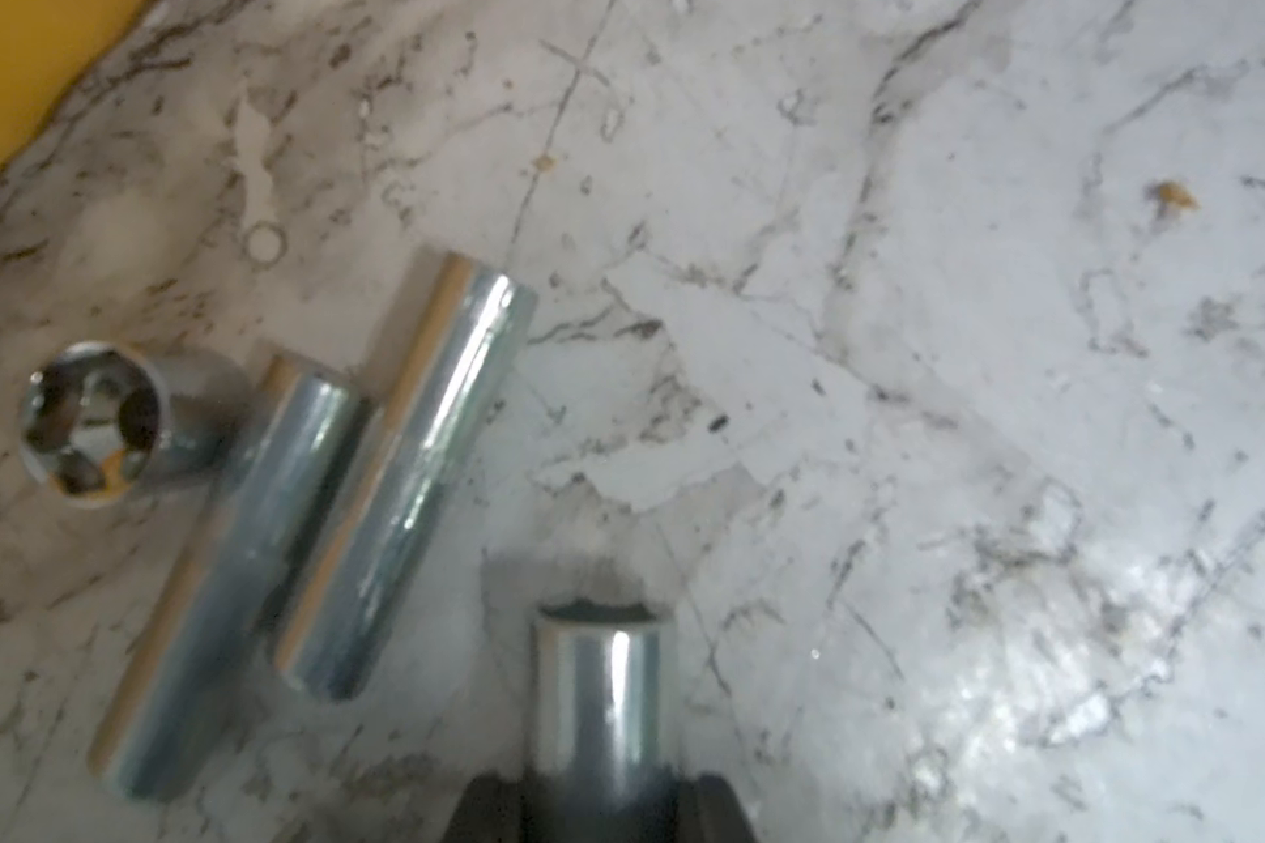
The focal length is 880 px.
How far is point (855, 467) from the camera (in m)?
0.095
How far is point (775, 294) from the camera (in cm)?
9.7
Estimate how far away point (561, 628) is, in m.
0.087
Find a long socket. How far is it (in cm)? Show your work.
Position in the image: (410, 459)
Opposite edges: (354, 460), (443, 500)
Size in pixels = √((443 - 354)² + (500 - 460)²) = 98 px
Physical size ≈ 1.0 cm
Distance from the camera = focal length × physical size / size in pixels = 880 × 1.0 / 98 = 9.0 cm
